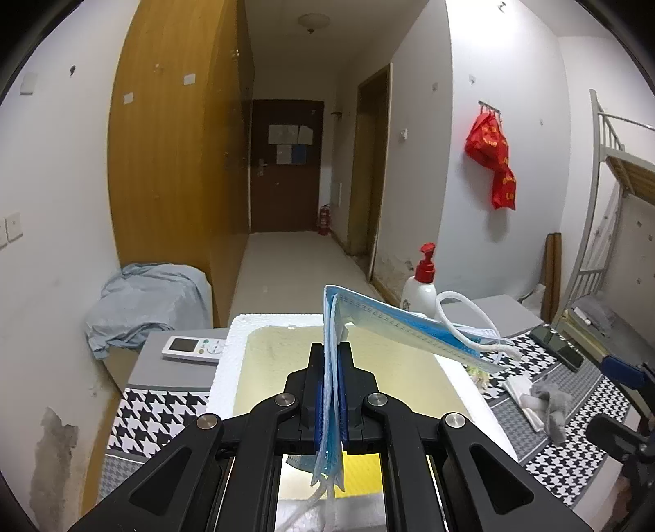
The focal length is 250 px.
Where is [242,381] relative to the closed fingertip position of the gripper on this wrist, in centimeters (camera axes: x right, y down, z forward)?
(-6.0, 3.2, 2.8)

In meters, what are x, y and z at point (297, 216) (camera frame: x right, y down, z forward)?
(-0.486, -1.049, 3.752)

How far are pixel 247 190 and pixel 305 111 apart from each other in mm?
1453

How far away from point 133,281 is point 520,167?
8.178 feet

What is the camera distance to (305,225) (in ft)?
12.598

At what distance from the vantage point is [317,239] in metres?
3.536

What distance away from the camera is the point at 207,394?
30.7 centimetres

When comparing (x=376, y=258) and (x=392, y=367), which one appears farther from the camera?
(x=376, y=258)

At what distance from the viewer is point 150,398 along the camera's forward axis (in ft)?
0.902

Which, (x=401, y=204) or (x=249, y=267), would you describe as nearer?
(x=401, y=204)

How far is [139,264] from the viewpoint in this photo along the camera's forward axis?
1.120 meters

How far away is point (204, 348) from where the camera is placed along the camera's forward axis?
37.0cm

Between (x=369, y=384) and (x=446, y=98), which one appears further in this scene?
(x=446, y=98)

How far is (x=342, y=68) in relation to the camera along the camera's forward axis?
2.604 meters

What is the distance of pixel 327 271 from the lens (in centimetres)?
256.1

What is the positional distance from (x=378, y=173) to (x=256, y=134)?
2063mm

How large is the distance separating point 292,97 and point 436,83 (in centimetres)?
263.2

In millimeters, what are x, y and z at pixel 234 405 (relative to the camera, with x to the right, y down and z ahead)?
(-57, 73, 132)

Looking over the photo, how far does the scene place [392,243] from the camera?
191.3 centimetres

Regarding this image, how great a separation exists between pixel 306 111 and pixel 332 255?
218.9cm

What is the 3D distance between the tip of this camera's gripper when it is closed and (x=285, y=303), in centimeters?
189.7

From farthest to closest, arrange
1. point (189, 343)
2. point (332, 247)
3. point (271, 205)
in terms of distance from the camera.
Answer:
1. point (271, 205)
2. point (332, 247)
3. point (189, 343)

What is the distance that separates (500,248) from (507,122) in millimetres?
906

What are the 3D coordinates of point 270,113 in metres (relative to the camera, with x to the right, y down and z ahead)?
(-0.849, -2.462, 2.938)

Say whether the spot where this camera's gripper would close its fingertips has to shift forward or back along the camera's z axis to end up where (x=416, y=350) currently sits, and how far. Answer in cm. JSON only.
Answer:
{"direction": "forward", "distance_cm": 6.9}

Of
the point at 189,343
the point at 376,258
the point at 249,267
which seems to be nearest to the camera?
the point at 189,343

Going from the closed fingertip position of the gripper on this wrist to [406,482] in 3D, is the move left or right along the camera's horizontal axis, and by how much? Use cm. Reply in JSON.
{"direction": "right", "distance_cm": 1.9}
